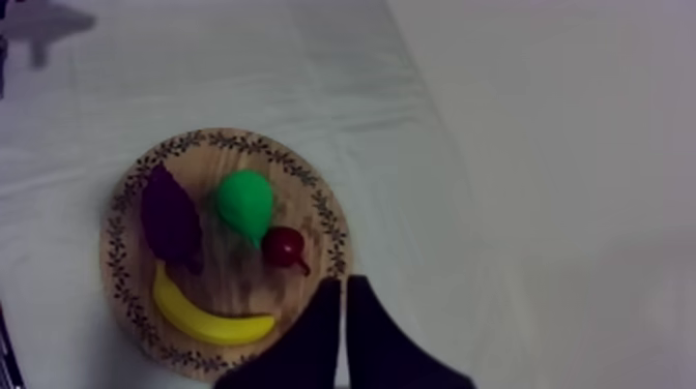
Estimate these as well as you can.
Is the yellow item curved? Yes, it is curved.
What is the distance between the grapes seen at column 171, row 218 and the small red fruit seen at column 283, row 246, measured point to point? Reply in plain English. The estimated distance from the small red fruit seen at column 283, row 246 to the grapes seen at column 171, row 218 is 12.9 cm.
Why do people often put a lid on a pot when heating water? A lid traps heat and steam, so the water boils sooner.
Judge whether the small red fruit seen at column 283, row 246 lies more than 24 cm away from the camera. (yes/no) Yes.
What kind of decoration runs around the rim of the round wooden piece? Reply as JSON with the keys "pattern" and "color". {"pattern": "leafy vine", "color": "dark"}
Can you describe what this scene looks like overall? A round wooden plate holding a few colorful toy-like fruits or vegetables sits on a pale, slightly wrinkled surface. The dark tips of a gripper reach in from the bottom edge. The rest of the surface is mostly empty.
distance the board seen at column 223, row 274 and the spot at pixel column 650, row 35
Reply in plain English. The distance separating the board seen at column 223, row 274 and the spot at pixel column 650, row 35 is roughly 62.2 cm.
